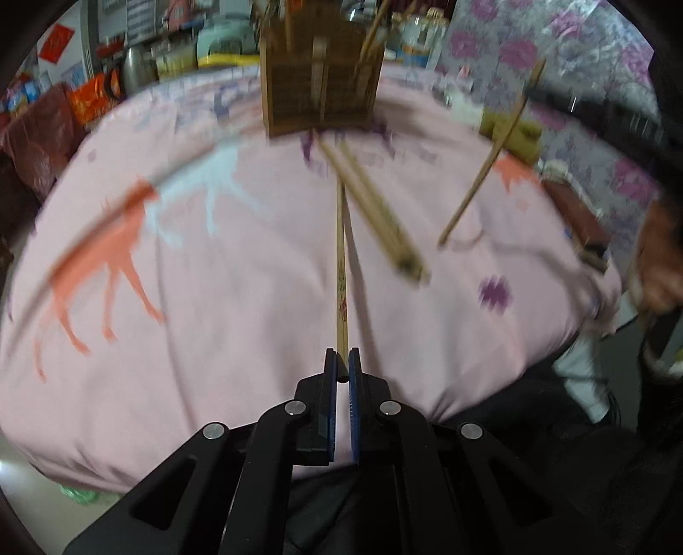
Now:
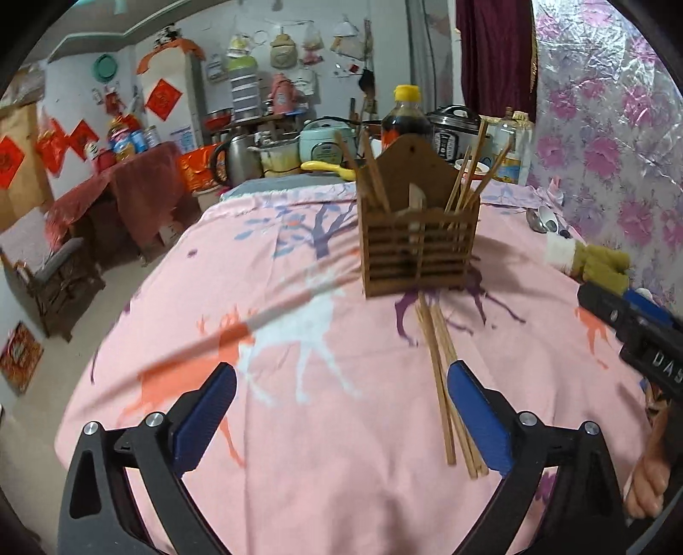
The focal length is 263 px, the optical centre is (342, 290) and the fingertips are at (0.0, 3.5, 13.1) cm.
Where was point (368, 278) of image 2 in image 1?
[271, 116]
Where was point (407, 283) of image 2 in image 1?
[311, 123]
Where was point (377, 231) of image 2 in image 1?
[281, 72]
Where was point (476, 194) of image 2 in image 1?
[381, 46]
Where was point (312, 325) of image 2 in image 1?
[217, 167]
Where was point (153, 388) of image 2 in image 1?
[64, 284]
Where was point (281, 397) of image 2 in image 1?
[191, 233]
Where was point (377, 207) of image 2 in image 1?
[281, 51]
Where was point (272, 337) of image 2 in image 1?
[178, 186]
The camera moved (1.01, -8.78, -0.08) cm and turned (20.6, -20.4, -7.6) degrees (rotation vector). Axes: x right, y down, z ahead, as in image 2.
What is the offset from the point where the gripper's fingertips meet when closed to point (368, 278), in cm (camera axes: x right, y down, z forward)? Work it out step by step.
In image 1: (271, 116)
Lens distortion: too large to triangulate
Depth by eye ≈ 32.9 cm
Right of the camera = (x - centre x) · depth / focal length = (368 - 342) · 32.9 / 263 = 3.3 cm
Down from the camera = (y - centre y) · depth / focal length = (278 - 290) · 32.9 / 263 = -1.5 cm
Offset = (right, down, depth) - fingertips = (3.3, -1.5, 32.9) - (0.0, 3.5, 13.1) = (3.3, -5.0, 19.8) cm
Between the fingers? no
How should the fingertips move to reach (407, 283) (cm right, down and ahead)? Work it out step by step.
In image 1: (311, 123)
Lens distortion: too large to triangulate
Depth by eye ≈ 33.6 cm
Right of the camera = (x - centre x) · depth / focal length = (407 - 342) · 33.6 / 263 = 8.3 cm
Down from the camera = (y - centre y) · depth / focal length = (283 - 290) · 33.6 / 263 = -0.9 cm
Offset = (right, down, depth) - fingertips = (8.3, -0.9, 33.6) - (0.0, 3.5, 13.1) = (8.3, -4.4, 20.5) cm
Between the fingers? no
